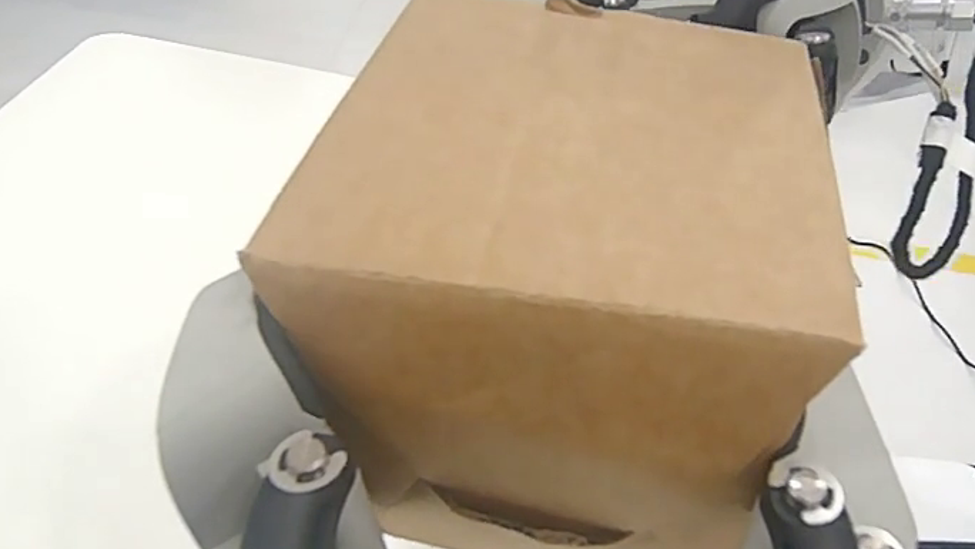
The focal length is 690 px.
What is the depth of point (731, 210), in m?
0.09
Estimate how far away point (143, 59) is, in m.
0.59
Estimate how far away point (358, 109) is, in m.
0.10
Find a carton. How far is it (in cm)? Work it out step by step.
Pixel: (555, 240)
Endpoints: (251, 236), (862, 338)
Apparent span = √((862 − 251)² + (338 − 236)²) = 619 px
Real span ≈ 7.6 cm
Distance from the camera = focal length × real span / apparent span = 690 × 7.6 / 619 = 8.5 cm
